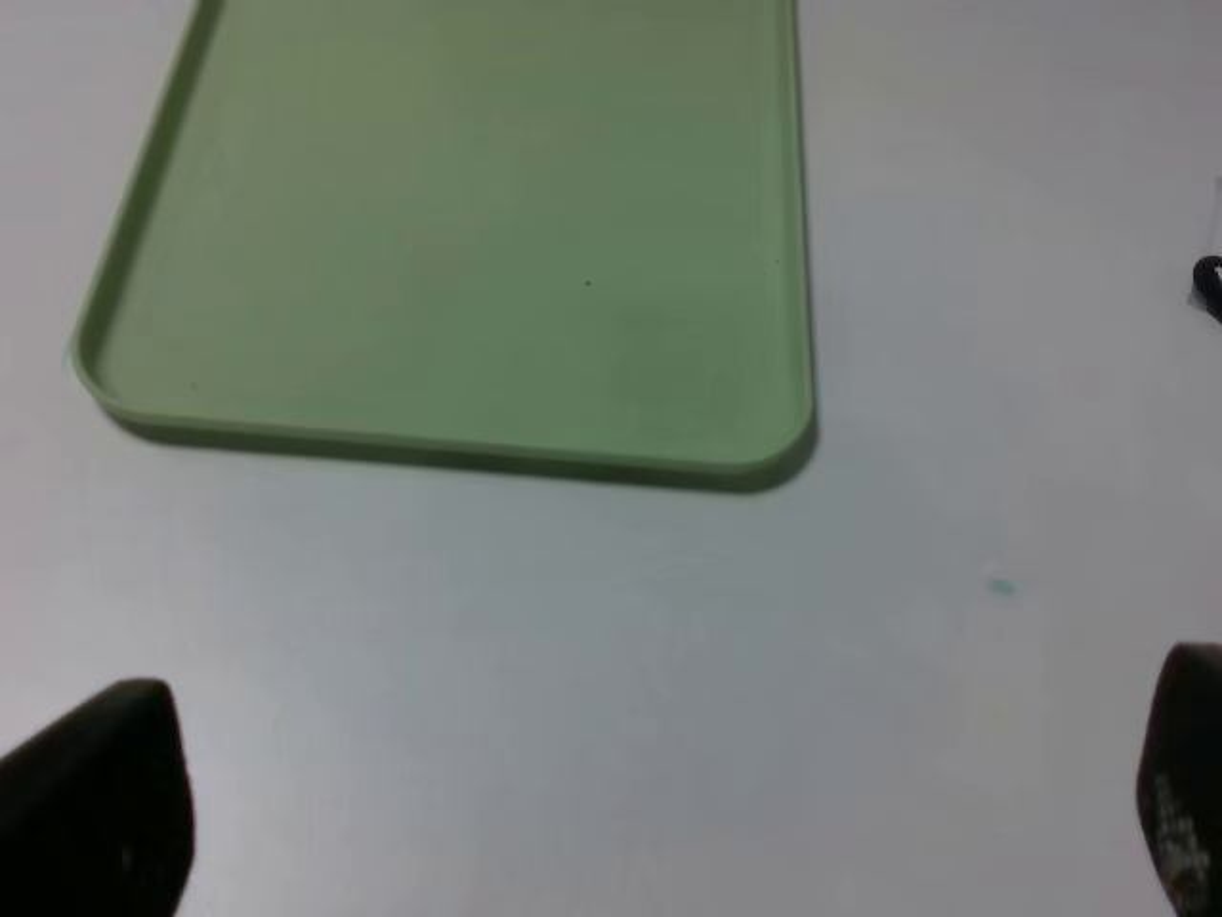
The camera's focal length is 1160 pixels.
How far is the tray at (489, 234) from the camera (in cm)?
42.7
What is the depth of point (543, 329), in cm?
42.0
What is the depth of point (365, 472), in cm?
38.7
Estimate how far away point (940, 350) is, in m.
0.43
